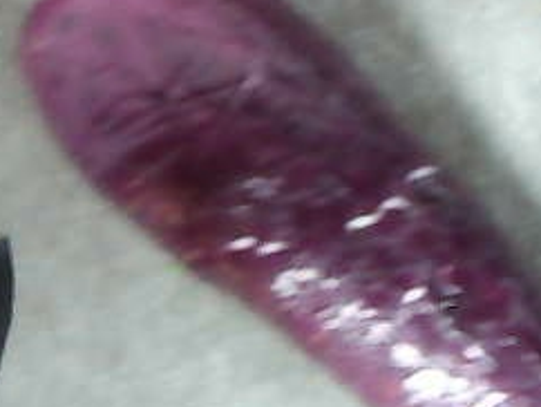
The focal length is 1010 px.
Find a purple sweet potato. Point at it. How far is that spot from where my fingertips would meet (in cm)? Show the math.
Where the fingertips would meet: at (358, 269), depth ≈ 13.3 cm
Purple sweet potato: at (195, 97), depth ≈ 13.2 cm
Ahead = object depth − fingertip depth = 13.2 − 13.3 = -0.1 cm
Right of the fingertips ≈ -2.1 cm
Down from the fingertips ≈ -2.3 cm
Total distance = √(ahead² + right² + down²) = √((-0.1)² + (-2.1)² + (-2.3)²) = 3.1 cm
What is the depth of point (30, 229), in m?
0.169
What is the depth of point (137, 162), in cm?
13.3
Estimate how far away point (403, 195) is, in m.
0.136
